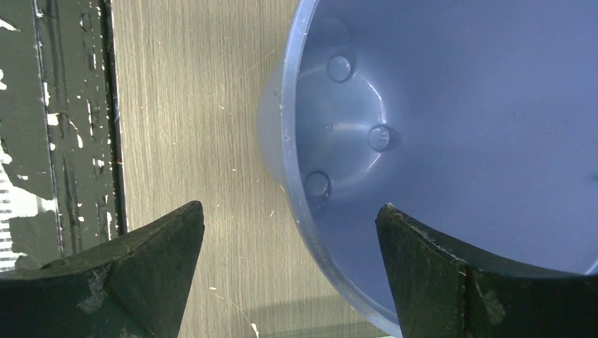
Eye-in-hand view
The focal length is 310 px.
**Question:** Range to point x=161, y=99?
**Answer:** Approximately 35.4 cm.

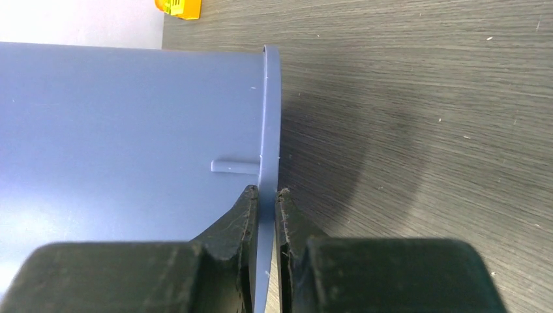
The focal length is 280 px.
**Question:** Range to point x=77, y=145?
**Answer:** Approximately 13.2 cm.

